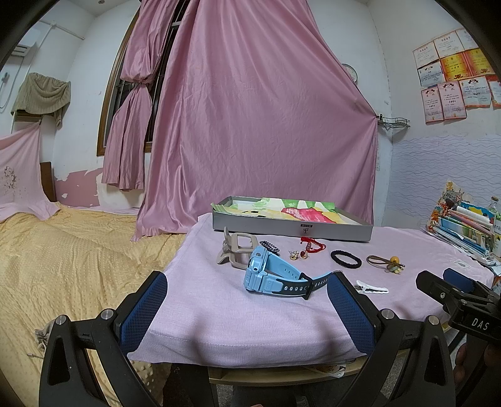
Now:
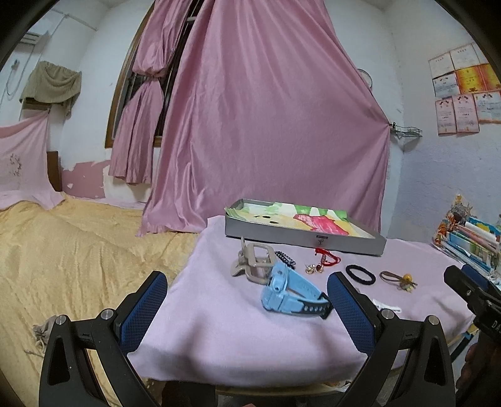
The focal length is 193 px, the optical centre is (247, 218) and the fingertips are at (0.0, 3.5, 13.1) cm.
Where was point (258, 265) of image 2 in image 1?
[241, 251]
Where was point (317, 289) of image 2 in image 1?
[297, 271]
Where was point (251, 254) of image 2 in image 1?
[234, 242]
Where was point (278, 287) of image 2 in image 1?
[257, 267]
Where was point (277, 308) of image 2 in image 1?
[258, 289]
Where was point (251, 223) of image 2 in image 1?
[237, 216]
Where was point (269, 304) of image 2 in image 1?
[250, 285]
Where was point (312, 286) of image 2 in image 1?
[293, 268]
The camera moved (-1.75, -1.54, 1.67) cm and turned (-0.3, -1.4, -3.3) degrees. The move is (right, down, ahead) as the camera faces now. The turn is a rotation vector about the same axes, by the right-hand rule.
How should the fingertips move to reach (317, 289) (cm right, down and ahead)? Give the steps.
In image 1: (297, 271)
Lens distortion: too large to triangulate
Estimated depth ≈ 18.9 cm
Right of the camera ≈ 7.5 cm
Down from the camera ≈ 7.7 cm
Offset = (right, down, depth) − fingertips = (7.5, 7.7, 18.9) − (0.0, 3.5, 13.1) = (7.5, 4.2, 5.8) cm
Would the fingertips close on that exact spot? no
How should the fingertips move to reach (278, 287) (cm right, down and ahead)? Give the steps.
In image 1: (257, 267)
Lens distortion: too large to triangulate
Estimated depth ≈ 17.3 cm
Right of the camera ≈ 2.9 cm
Down from the camera ≈ 6.5 cm
Offset = (right, down, depth) − fingertips = (2.9, 6.5, 17.3) − (0.0, 3.5, 13.1) = (2.9, 3.0, 4.2) cm
Would the fingertips close on that exact spot? no
